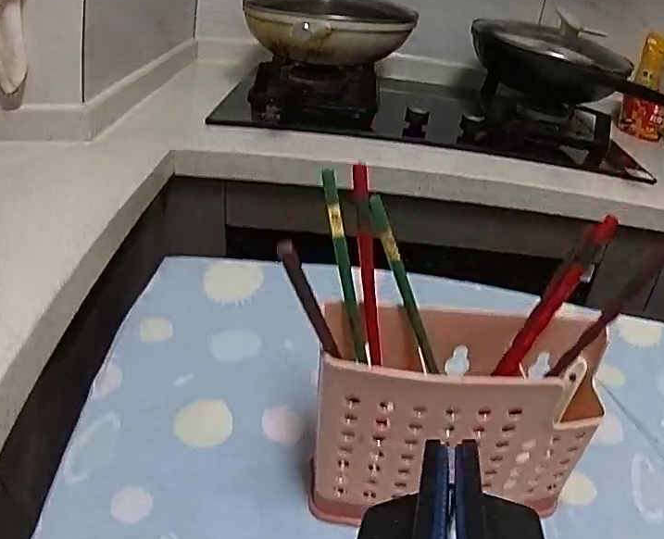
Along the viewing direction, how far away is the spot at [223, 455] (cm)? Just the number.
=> 40.3
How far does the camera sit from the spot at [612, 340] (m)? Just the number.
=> 0.560
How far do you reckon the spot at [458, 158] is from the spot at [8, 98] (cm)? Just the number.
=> 69.6
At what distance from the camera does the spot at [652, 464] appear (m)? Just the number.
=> 0.414
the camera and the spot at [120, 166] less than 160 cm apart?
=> yes
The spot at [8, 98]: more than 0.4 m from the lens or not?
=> yes
